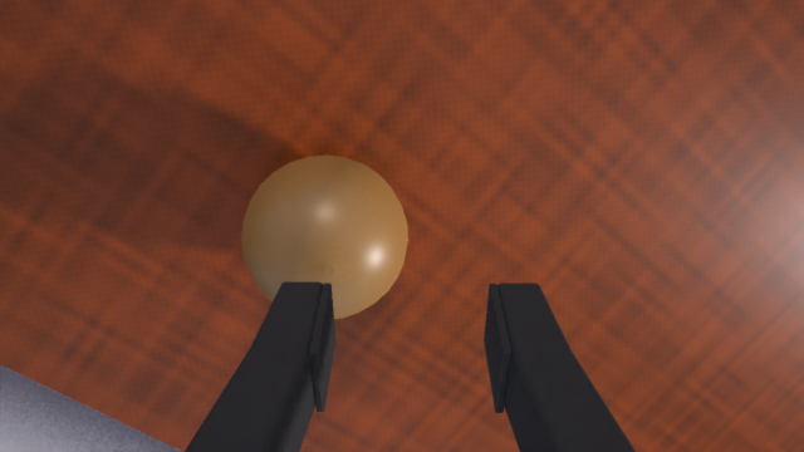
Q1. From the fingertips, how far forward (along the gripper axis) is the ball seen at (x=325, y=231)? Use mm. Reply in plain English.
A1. Along the tool axis, the ball seen at (x=325, y=231) sits beyond the tool tip by 18 millimetres.

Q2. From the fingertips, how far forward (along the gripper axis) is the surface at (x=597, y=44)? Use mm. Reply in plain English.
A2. Along the tool axis, the surface at (x=597, y=44) sits beyond the tool tip by 79 millimetres.

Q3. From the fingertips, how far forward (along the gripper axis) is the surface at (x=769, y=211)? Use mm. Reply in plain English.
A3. Along the tool axis, the surface at (x=769, y=211) sits beyond the tool tip by 80 millimetres.

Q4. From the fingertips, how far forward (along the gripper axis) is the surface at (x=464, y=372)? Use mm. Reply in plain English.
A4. Along the tool axis, the surface at (x=464, y=372) sits beyond the tool tip by 51 millimetres.

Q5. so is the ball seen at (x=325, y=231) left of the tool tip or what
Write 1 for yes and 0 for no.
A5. 1

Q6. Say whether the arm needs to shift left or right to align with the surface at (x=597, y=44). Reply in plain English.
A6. To center on the surface at (x=597, y=44), the arm must translate right.

